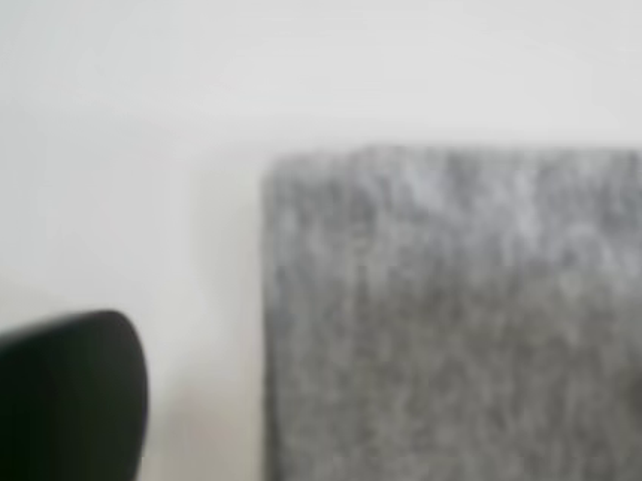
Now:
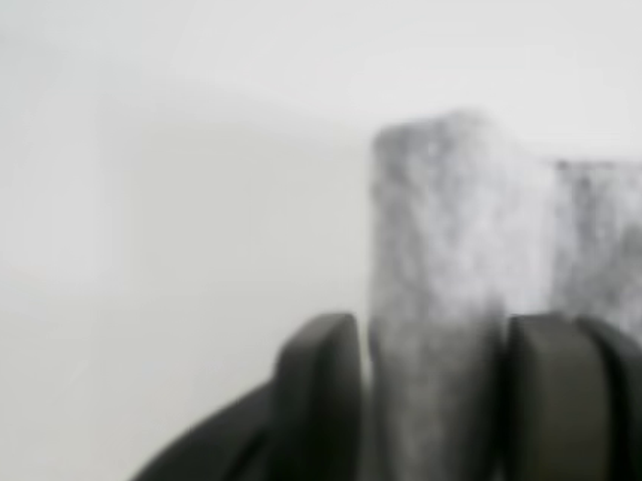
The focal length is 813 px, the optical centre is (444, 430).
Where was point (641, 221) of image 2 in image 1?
out of view
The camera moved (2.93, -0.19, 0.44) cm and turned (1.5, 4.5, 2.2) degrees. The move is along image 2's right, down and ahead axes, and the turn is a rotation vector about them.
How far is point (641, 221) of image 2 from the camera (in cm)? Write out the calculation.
Same point in image 1: out of view, so can't triangulate
Estimated depth ~ 16.9 cm
